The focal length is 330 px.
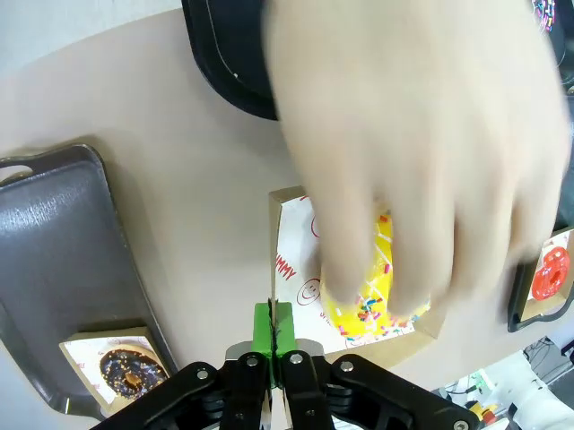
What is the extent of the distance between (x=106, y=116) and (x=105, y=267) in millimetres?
163

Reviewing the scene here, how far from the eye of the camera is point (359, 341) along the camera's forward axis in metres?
0.203

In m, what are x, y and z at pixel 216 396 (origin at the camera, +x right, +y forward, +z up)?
(-0.020, 0.089, -0.054)

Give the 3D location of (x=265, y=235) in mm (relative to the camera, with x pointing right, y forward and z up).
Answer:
(-16, 339, -14)

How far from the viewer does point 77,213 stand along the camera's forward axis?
30.1 cm

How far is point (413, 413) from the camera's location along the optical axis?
7.3cm

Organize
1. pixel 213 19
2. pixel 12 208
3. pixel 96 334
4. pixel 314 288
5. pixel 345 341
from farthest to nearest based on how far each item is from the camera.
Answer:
pixel 96 334 → pixel 12 208 → pixel 213 19 → pixel 345 341 → pixel 314 288

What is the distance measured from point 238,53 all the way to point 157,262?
9.02 inches

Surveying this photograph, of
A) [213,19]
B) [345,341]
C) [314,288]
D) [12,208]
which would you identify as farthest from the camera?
[12,208]

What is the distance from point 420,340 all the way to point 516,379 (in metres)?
0.647

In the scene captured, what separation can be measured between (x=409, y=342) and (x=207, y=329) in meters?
0.243

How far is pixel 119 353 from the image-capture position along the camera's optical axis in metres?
0.337

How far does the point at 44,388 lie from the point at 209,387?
52.0 centimetres

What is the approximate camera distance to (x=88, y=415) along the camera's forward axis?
39.2cm

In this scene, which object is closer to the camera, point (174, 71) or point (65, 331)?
point (174, 71)

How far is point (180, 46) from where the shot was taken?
0.264 m

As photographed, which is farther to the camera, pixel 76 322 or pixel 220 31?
pixel 76 322

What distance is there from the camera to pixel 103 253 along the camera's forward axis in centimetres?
31.9

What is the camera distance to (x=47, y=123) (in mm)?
266

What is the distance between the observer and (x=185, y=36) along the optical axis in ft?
0.855

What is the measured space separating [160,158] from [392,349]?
0.264 meters

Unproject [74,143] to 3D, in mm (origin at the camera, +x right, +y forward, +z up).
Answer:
(-210, 279, 79)

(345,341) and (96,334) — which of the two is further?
(96,334)
